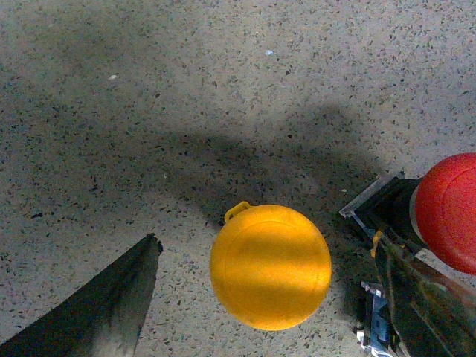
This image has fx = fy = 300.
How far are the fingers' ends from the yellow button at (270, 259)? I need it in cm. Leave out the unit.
1.2

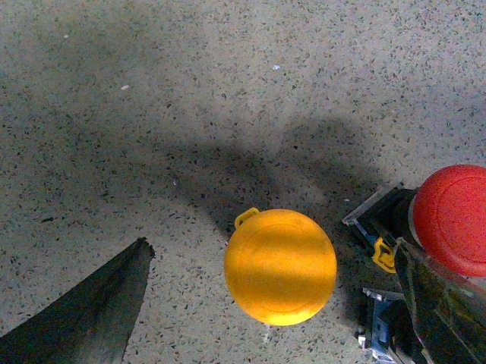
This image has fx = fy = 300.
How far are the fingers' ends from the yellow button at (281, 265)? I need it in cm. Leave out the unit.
0.6

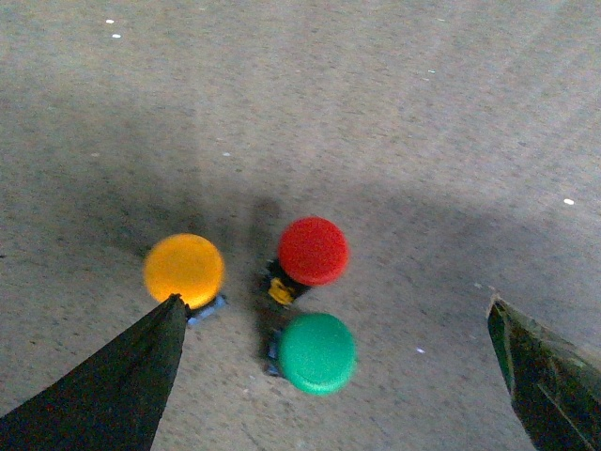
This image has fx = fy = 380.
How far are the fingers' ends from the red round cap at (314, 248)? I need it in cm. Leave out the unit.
8.8

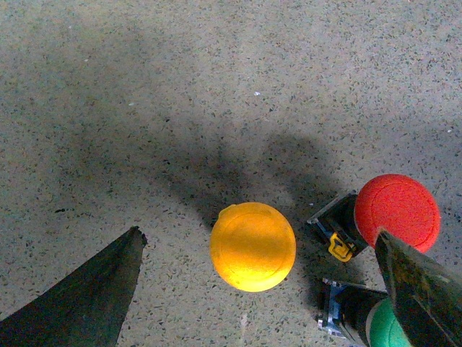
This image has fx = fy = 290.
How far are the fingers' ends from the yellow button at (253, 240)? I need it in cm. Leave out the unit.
2.5

